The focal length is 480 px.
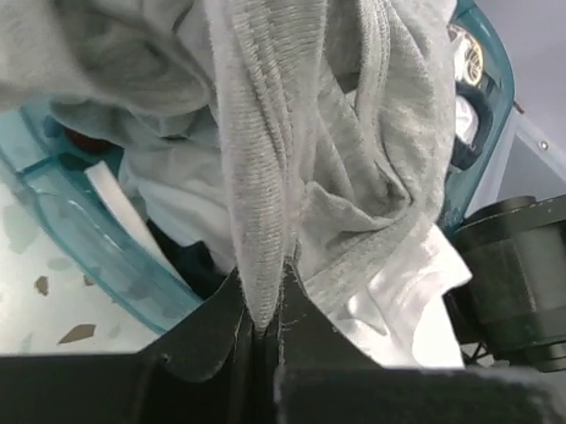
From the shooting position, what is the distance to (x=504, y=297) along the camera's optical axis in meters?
0.239

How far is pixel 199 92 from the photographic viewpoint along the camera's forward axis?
0.153 meters

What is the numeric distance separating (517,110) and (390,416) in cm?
55.6

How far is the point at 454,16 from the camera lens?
0.378m

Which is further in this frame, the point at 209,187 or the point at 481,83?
the point at 481,83

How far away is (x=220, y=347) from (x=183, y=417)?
0.121ft

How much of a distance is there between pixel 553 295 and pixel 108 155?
0.784 feet

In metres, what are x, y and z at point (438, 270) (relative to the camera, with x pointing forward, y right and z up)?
(0.234, 0.077, -0.029)

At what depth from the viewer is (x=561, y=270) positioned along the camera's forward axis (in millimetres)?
225

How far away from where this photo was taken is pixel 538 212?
0.229 m

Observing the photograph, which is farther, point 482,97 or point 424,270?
point 482,97

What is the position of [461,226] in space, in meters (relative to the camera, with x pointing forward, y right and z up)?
(0.285, 0.108, -0.009)

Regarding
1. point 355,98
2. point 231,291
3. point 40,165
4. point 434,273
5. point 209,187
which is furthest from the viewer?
point 434,273

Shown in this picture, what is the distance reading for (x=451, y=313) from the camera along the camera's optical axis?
27.6 cm

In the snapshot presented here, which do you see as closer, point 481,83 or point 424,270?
point 424,270

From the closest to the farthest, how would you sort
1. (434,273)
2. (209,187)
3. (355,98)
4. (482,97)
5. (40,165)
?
(355,98) → (40,165) → (209,187) → (434,273) → (482,97)

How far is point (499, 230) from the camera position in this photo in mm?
240

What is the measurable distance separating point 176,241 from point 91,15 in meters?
0.118

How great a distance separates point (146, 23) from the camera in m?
0.128

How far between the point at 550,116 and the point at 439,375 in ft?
1.847

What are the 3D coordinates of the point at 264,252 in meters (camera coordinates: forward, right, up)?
(0.097, -0.004, -0.008)

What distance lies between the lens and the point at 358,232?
0.177 metres

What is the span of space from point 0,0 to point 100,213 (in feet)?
0.311
